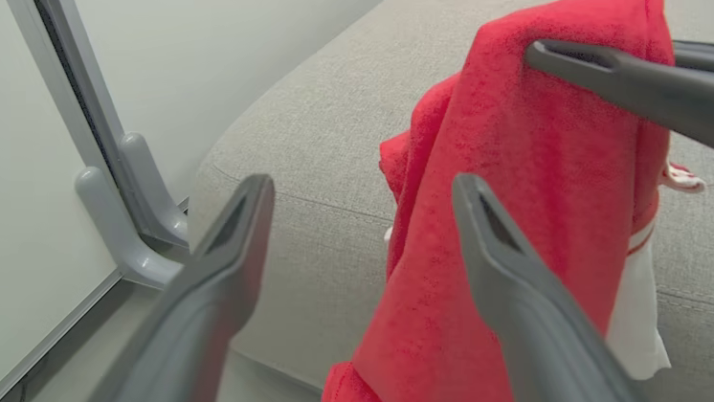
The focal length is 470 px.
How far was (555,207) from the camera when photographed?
0.173 metres

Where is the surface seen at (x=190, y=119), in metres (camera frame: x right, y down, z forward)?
(-0.271, -0.135, 0.769)

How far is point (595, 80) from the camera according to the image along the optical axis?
0.472 ft

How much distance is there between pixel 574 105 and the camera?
6.20 inches

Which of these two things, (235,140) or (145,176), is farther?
(145,176)

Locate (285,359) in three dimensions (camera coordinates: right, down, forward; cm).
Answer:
(-7.0, 15.5, 48.3)

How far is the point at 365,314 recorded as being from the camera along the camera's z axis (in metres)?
0.375

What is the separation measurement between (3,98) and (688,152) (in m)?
0.646

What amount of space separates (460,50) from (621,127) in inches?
14.24

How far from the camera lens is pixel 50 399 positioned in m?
0.644

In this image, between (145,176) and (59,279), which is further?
(145,176)

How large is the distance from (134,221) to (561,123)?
696mm

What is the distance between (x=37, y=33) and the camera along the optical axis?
510 mm

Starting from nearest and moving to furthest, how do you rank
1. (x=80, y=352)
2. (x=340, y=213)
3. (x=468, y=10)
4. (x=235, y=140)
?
(x=340, y=213)
(x=235, y=140)
(x=468, y=10)
(x=80, y=352)

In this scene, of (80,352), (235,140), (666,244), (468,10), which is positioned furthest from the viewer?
(80,352)

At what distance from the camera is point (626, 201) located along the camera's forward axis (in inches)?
6.48

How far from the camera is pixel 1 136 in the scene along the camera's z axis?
50.5 cm

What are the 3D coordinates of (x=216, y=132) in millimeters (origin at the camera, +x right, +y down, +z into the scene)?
(-248, -123, 834)

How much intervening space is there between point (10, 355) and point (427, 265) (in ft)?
2.009

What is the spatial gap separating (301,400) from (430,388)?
0.455 m

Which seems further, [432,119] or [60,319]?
[60,319]

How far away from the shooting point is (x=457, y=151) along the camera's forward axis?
171 mm
